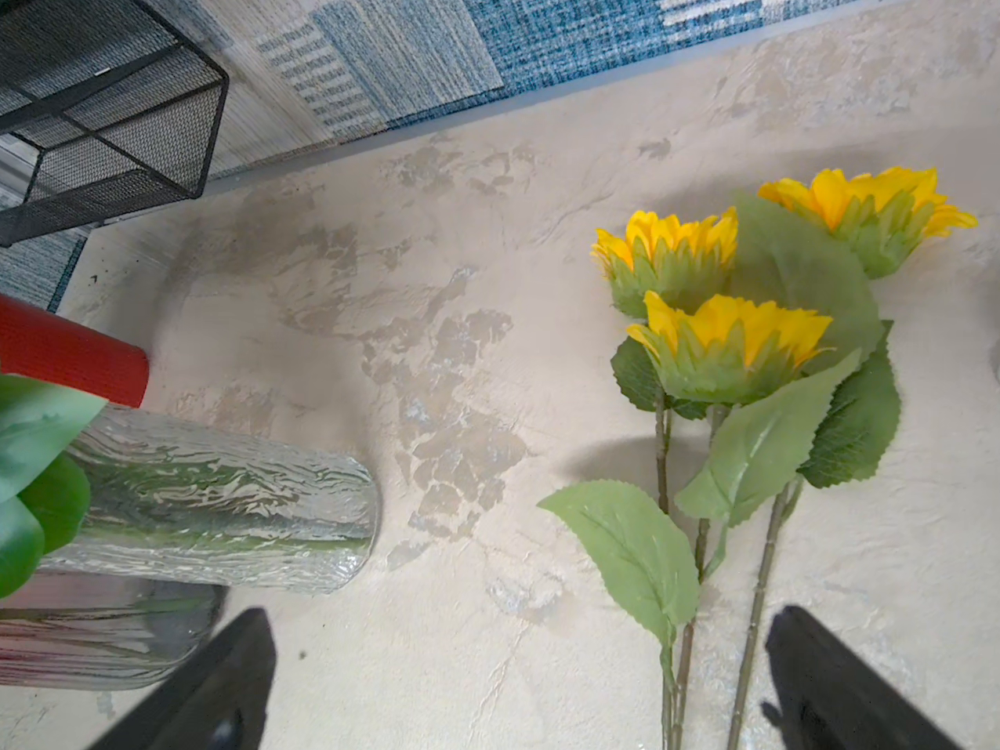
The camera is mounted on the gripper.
Along the tool's pointing axis, how far past the tip is the picked sunflowers at x=730, y=343 in metres? Digits only.
0.139
For alignment with the picked sunflowers at x=730, y=343, would you move the gripper left or right?
right
